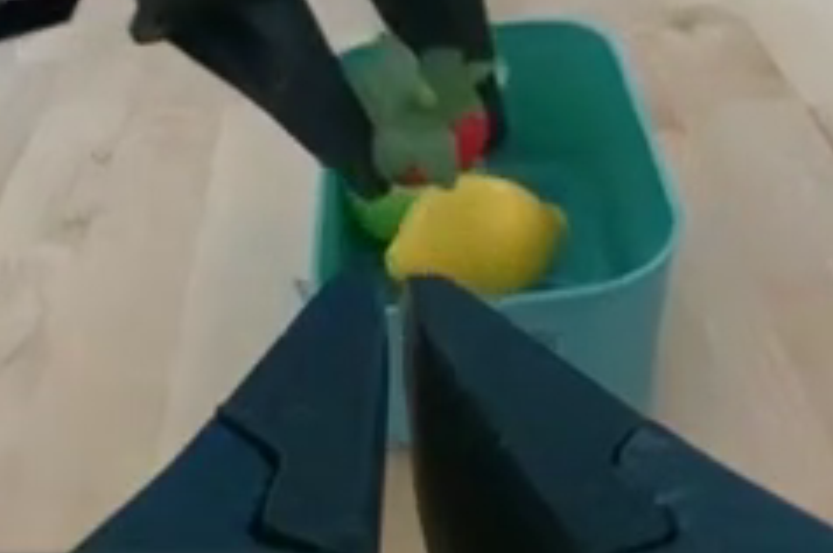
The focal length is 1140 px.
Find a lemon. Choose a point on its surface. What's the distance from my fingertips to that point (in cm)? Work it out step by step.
Where the fingertips would meet: at (401, 335), depth ≈ 11.0 cm
Lemon: at (477, 236), depth ≈ 34.0 cm
Ahead = object depth - fingertip depth = 34.0 - 11.0 = 23.0 cm
Right of the fingertips ≈ 4.4 cm
Down from the fingertips ≈ 1.1 cm
Straight-line distance = √(ahead² + right² + down²) = √(23.0² + 4.4² + 1.1²) = 23.4 cm
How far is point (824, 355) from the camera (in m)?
0.321
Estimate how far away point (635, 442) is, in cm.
7.1
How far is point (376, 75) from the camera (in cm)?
28.0
